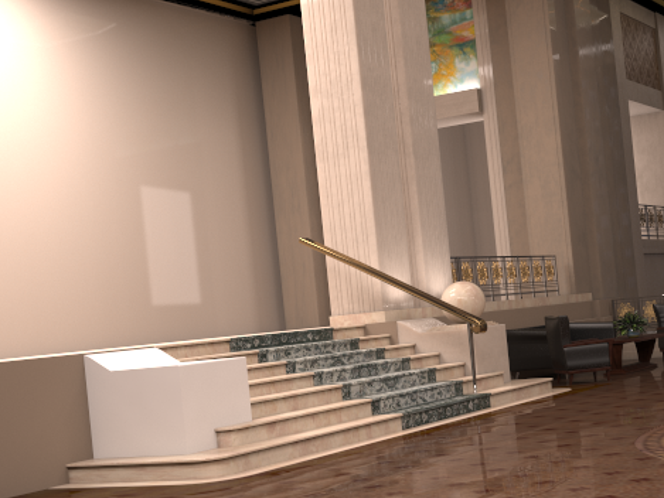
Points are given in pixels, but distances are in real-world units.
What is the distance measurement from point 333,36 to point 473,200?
1483cm

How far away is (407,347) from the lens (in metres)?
13.6

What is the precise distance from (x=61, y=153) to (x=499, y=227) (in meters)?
6.96

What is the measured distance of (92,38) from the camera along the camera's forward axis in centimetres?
1897

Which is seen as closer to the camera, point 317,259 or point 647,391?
point 647,391

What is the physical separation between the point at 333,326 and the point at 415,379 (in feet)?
6.77

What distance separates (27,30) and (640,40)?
11.1 m

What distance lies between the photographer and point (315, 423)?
411 inches

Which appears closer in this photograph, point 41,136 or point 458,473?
point 458,473

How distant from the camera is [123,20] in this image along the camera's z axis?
1959 centimetres

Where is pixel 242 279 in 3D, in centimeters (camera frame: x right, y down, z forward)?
(-149, 52, 2127)

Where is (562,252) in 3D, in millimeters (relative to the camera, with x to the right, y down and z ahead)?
(3540, 52, 18938)

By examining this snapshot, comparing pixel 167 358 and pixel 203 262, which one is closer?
pixel 167 358

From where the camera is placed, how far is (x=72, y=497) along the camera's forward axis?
8660 millimetres

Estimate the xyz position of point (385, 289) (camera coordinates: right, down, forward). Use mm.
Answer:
(613, 459, 14120)

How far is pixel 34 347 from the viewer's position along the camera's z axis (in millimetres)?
17275

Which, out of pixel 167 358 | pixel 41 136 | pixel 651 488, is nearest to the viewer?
pixel 651 488

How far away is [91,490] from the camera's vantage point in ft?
29.4

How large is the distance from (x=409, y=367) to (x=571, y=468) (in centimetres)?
577

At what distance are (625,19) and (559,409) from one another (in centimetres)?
1266

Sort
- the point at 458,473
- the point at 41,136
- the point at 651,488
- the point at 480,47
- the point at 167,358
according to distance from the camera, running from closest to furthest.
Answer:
the point at 651,488
the point at 458,473
the point at 167,358
the point at 41,136
the point at 480,47

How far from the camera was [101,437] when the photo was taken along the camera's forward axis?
9.75 m

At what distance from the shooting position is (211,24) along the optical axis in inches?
842
